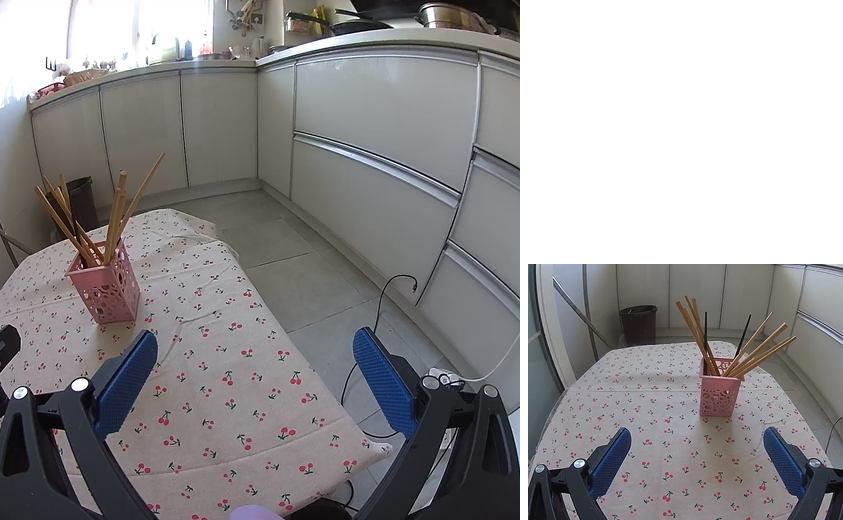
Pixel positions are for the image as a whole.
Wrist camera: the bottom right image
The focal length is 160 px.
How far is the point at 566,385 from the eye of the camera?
1.360ft

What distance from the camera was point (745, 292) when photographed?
3.362 feet

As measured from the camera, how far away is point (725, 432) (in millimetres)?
302

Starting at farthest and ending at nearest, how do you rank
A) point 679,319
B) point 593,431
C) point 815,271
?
point 679,319, point 815,271, point 593,431

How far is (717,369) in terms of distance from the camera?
12.88 inches

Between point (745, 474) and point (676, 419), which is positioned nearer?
point (745, 474)

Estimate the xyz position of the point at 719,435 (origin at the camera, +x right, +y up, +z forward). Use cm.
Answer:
(6.4, -8.3, 29.7)

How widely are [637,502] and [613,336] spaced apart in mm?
1079

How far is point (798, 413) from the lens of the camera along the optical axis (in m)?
0.33

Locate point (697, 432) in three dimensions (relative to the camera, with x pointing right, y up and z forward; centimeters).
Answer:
(2.3, -7.7, 30.4)

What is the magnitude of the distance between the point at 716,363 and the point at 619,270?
1121mm

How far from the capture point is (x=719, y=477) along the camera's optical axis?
234 mm

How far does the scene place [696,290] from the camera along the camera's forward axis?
40.27 inches

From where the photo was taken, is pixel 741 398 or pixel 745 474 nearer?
pixel 745 474

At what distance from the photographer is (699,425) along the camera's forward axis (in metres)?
0.32

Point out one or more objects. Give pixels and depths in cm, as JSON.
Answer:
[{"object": "pink perforated holder", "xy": [719, 395], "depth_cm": 29.3}, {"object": "dark bin", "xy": [639, 325], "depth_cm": 91.5}, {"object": "cherry-print tablecloth", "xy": [656, 423], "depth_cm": 31.9}, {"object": "leaning mop handle", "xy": [586, 290], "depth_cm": 48.2}]

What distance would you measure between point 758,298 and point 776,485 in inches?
51.06

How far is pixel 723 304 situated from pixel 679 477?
3.986ft
